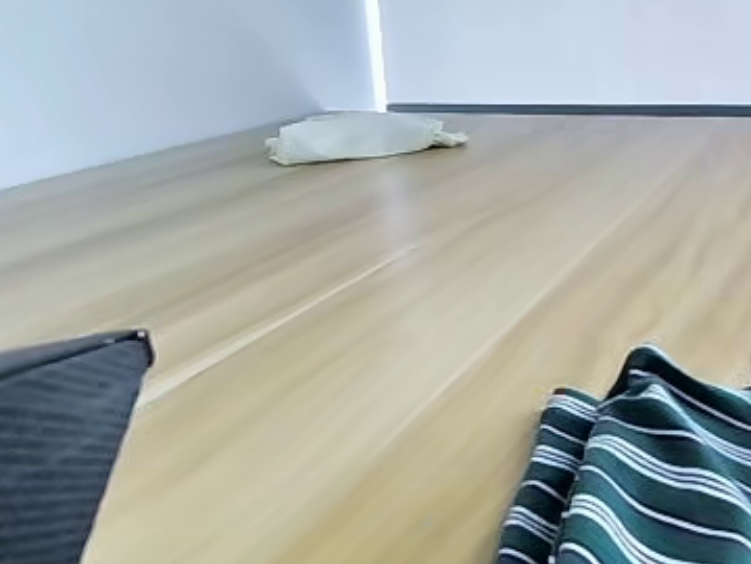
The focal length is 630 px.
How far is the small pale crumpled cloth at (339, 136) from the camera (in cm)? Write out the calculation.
Real size ≈ 21.0 cm
Edge pixels: (265, 143), (446, 128)
Size in the image = √((446 − 265)² + (143 − 128)²) = 182 px
Depth = focal length × real size / size in the image = 630 × 21.0 / 182 = 72.7 cm
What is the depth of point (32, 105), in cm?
66.2
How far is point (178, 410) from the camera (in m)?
0.298
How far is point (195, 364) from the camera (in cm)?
33.4
